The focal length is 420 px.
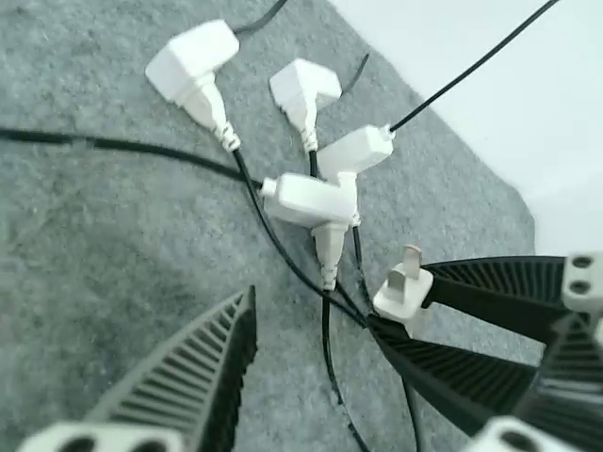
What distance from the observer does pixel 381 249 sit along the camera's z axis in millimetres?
337

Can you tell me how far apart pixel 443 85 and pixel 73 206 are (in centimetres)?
43.2

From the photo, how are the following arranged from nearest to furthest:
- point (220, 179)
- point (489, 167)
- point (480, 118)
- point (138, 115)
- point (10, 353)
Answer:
point (10, 353), point (138, 115), point (220, 179), point (480, 118), point (489, 167)

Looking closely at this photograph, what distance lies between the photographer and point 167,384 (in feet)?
0.28

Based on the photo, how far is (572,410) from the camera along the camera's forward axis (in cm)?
8.0

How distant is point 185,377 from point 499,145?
57.8cm

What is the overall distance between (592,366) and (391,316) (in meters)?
0.07

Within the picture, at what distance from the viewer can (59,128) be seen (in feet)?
0.58

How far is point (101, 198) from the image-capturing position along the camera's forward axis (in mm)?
179

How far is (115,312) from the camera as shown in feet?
0.55

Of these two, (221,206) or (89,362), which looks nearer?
(89,362)

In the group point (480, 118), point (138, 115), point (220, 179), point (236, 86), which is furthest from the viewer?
point (480, 118)

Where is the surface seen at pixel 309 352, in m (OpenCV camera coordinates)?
(0.005, 0.070, 0.237)

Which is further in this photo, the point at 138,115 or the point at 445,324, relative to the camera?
the point at 445,324

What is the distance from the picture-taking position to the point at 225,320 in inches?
4.23

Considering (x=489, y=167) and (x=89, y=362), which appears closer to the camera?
(x=89, y=362)

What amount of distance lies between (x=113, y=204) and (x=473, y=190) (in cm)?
49.4

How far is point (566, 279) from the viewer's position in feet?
0.47

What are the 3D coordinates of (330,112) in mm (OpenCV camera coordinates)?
(25, -95, 354)

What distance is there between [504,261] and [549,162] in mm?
511

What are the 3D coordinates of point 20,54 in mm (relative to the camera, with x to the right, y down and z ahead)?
(-116, -71, 175)

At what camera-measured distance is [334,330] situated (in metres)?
0.26

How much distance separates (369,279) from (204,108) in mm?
166
